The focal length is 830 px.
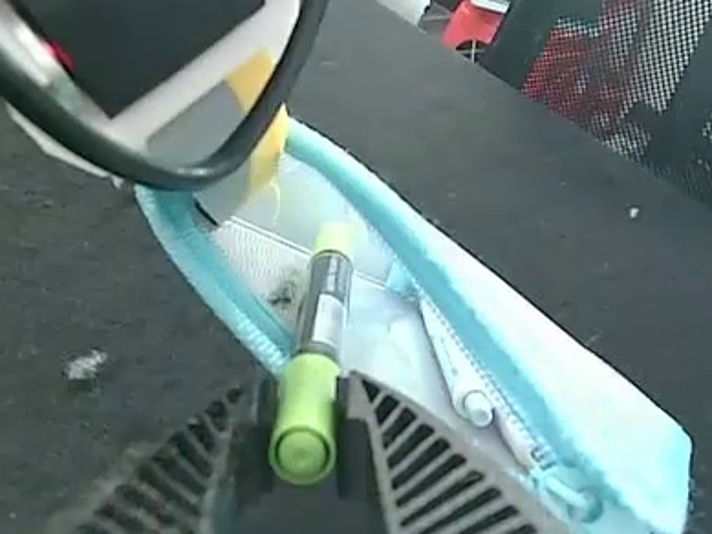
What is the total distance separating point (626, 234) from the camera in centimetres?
42.2

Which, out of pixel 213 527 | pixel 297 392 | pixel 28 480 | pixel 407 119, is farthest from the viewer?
pixel 407 119

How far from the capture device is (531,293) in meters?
0.370

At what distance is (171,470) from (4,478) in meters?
0.172

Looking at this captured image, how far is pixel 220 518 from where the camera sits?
0.100m

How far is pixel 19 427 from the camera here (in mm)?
265

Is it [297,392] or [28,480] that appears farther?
[28,480]

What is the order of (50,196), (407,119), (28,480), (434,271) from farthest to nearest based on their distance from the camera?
(407,119), (50,196), (28,480), (434,271)

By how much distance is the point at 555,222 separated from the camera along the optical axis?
1.369ft

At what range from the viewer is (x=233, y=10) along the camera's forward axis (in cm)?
12.6

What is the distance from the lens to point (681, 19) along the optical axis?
531 mm

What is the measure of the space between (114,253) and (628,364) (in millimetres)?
216

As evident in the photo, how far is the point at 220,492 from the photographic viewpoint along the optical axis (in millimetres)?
102

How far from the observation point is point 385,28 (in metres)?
0.559

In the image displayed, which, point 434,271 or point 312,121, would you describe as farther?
point 312,121

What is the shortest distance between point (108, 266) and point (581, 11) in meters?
0.366

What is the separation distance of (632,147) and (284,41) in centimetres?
50.2

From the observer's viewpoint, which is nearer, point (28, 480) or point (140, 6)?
point (140, 6)

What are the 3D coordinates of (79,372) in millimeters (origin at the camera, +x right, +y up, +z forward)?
(-95, -36, 286)

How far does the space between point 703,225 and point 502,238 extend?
0.411 feet

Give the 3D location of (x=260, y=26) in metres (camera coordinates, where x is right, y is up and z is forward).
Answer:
(-0.015, 0.039, 0.132)

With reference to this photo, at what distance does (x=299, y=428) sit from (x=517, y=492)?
0.124ft

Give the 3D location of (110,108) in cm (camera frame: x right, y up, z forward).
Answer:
(-3.7, 2.4, 12.3)
